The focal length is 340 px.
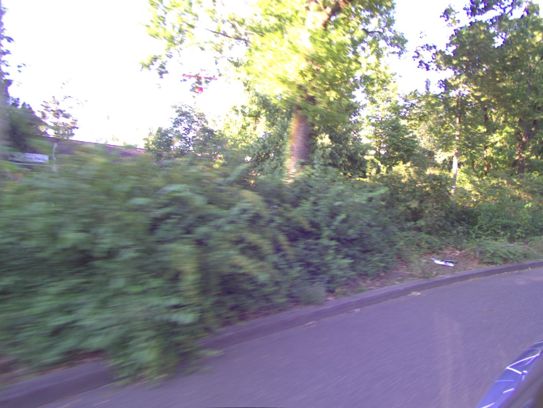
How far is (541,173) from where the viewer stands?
1504 centimetres

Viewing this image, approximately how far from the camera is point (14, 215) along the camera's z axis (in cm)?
354

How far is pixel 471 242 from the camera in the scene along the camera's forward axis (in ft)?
27.4

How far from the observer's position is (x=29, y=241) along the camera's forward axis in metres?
3.00

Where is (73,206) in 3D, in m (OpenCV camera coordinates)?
(-2.05, 0.03, 3.33)

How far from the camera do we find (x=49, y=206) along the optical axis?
343 cm

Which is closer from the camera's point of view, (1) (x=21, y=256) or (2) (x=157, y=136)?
(1) (x=21, y=256)

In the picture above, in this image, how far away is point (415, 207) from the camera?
9.04 m

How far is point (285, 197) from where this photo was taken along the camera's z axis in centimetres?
550

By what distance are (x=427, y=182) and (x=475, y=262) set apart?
2.18 meters

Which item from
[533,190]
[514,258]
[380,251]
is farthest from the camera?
[533,190]

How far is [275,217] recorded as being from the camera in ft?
15.7

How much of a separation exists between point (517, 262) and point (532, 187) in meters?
6.35

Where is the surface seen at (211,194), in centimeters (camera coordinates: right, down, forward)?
(-79, -12, 442)

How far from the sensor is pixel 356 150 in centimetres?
2279

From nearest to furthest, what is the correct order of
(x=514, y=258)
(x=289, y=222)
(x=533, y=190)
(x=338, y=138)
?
1. (x=289, y=222)
2. (x=514, y=258)
3. (x=533, y=190)
4. (x=338, y=138)

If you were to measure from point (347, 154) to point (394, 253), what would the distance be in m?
15.9

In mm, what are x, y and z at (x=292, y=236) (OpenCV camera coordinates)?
(314, 468, 5191)

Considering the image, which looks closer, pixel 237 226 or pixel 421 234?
pixel 237 226

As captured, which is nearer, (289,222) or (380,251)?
(289,222)

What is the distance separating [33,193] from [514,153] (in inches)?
637

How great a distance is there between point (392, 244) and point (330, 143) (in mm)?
14986

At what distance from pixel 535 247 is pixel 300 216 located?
8.62m
